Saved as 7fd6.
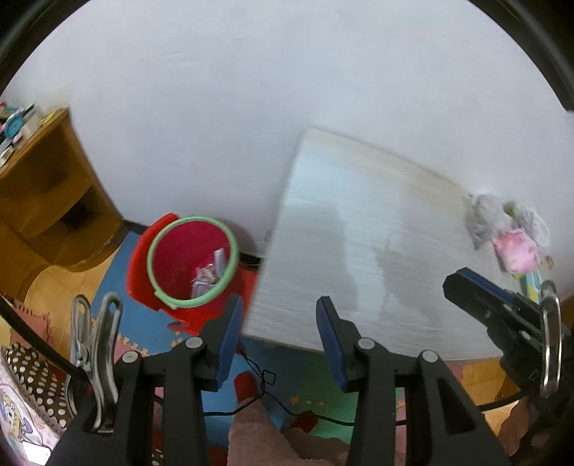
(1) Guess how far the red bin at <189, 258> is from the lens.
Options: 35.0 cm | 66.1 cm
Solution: 66.1 cm
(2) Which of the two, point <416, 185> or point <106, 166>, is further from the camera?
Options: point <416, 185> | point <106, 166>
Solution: point <106, 166>
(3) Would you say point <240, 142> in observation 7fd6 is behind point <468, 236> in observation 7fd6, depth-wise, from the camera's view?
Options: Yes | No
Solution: Yes
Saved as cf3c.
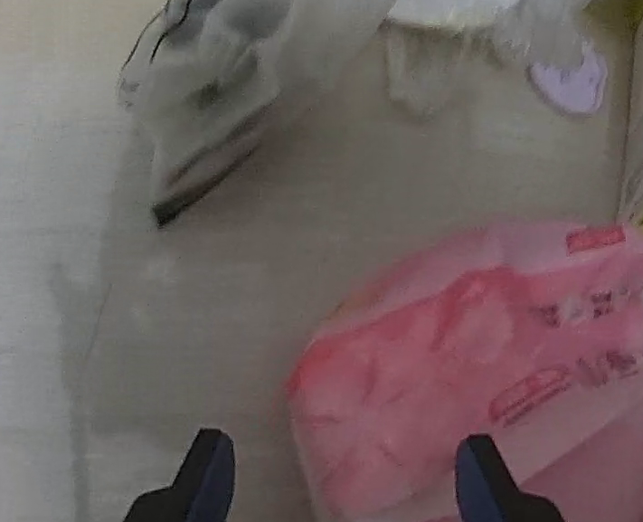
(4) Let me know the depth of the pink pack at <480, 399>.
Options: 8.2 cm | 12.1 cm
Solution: 12.1 cm
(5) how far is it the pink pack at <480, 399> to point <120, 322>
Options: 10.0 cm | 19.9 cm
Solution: 10.0 cm
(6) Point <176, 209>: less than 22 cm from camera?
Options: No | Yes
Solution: Yes
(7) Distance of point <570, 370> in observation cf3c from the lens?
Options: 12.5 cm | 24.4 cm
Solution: 12.5 cm
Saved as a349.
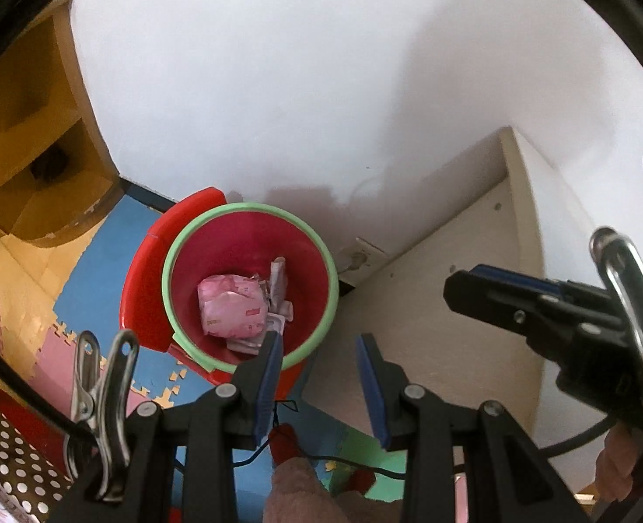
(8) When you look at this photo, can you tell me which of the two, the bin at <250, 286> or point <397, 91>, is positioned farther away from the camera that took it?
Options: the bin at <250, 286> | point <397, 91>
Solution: the bin at <250, 286>
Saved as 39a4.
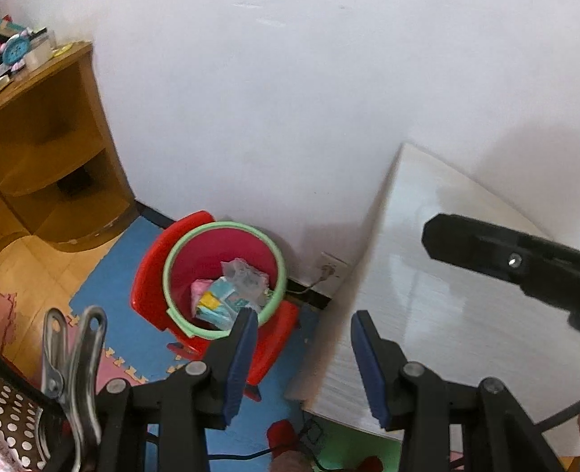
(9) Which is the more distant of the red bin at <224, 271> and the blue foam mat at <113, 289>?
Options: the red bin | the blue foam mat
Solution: the blue foam mat
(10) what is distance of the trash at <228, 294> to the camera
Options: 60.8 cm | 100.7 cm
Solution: 60.8 cm
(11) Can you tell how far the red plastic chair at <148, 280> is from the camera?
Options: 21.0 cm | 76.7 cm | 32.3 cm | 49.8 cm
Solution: 49.8 cm
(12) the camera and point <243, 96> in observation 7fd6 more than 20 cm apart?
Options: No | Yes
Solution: Yes
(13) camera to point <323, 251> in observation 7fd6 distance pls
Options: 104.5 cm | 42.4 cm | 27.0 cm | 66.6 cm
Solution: 27.0 cm
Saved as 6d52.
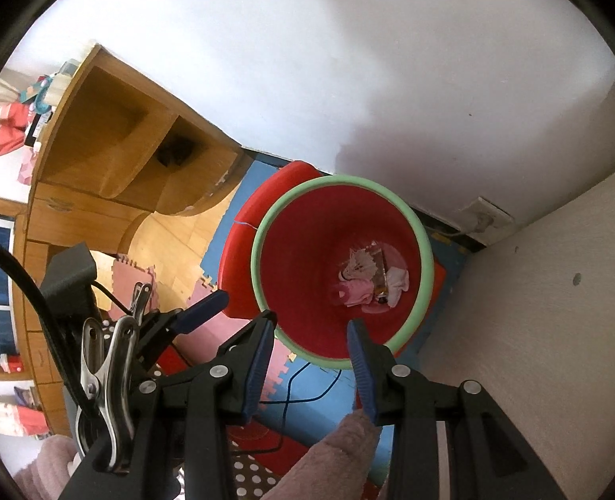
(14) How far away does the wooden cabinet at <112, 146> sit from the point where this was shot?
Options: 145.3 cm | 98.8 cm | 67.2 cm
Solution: 67.2 cm
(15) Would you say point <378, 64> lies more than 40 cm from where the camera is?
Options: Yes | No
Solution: No
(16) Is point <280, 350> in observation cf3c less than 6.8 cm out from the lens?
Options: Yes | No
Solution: No
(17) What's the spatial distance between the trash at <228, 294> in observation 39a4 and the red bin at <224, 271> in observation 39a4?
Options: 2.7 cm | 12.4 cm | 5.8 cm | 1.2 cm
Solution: 5.8 cm
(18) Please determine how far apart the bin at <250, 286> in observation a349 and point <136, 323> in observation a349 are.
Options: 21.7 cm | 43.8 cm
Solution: 21.7 cm
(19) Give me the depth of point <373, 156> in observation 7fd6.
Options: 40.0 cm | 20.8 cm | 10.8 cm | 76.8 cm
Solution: 40.0 cm
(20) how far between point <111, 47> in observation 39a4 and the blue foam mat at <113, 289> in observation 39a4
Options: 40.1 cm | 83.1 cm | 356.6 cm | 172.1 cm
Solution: 83.1 cm
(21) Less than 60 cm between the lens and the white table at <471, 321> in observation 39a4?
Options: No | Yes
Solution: Yes
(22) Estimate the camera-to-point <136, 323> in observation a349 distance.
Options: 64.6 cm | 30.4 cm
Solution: 30.4 cm
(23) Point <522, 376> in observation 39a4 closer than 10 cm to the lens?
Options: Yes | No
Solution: No
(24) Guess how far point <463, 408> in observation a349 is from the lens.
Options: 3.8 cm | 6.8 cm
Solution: 6.8 cm
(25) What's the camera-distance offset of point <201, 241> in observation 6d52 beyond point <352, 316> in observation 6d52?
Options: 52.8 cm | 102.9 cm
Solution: 52.8 cm
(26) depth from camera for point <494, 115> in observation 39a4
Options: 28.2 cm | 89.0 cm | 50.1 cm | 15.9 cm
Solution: 28.2 cm
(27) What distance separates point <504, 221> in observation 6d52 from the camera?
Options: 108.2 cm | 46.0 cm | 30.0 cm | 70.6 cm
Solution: 30.0 cm
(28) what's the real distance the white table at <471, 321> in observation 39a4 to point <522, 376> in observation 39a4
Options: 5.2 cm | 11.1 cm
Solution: 11.1 cm
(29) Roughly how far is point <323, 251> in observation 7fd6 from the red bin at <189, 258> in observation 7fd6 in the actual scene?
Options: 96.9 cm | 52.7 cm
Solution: 52.7 cm
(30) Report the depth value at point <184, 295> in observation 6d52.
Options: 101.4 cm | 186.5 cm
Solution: 101.4 cm
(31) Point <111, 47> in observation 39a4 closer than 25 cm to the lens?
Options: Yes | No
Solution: No
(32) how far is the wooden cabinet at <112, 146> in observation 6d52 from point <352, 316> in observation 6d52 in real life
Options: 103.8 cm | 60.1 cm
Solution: 103.8 cm
